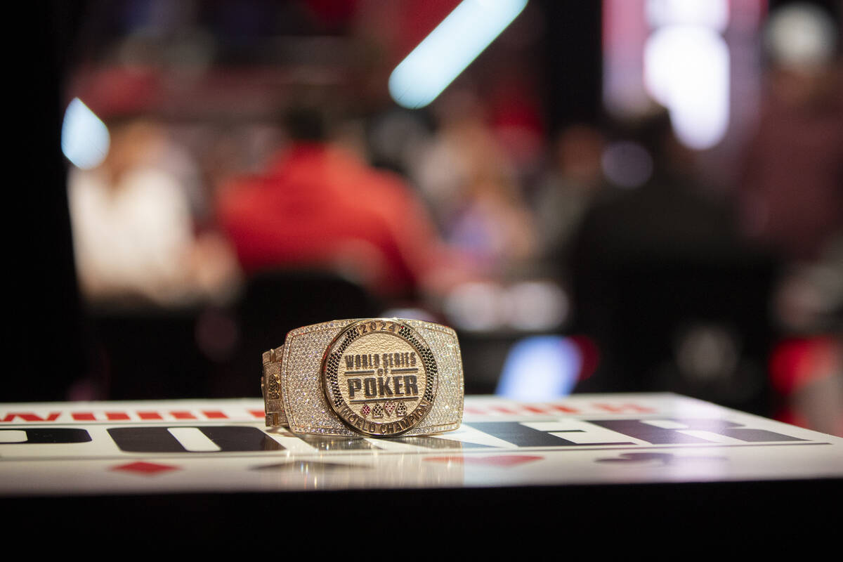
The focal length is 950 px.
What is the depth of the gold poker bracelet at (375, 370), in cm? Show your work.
Edge pixels: (261, 376), (463, 376)
Actual size ≈ 19.7 cm
Apparent size = 463 - 261 = 202 px
Depth = focal length * actual size / apparent size = 950 * 19.7 / 202 = 92.6 cm
